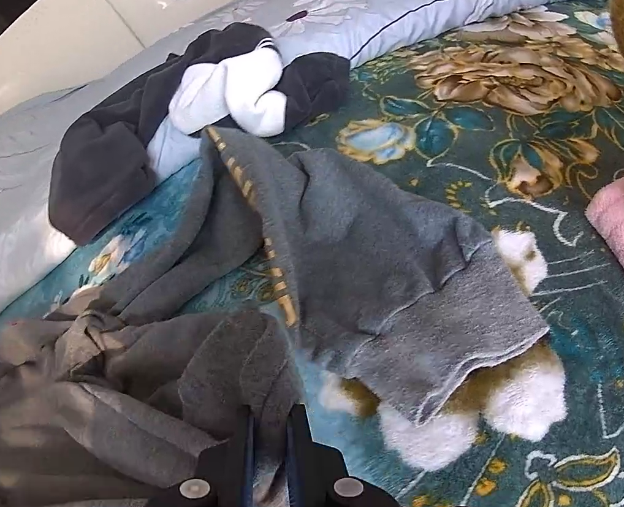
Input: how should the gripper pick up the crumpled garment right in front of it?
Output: Pinch a raised fold of the fabric and lift slowly so it doesn't drag the blanket along.
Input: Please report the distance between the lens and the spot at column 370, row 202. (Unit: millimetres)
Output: around 254 mm
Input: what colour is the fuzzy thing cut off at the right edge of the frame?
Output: It's pink.
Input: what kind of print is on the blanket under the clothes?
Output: It has a large floral print with big blooms and leaves.
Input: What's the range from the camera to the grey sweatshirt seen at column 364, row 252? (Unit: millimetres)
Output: around 235 mm
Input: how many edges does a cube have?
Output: A cube has 12 edges.
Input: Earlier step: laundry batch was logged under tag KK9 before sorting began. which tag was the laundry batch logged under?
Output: Tag KK9
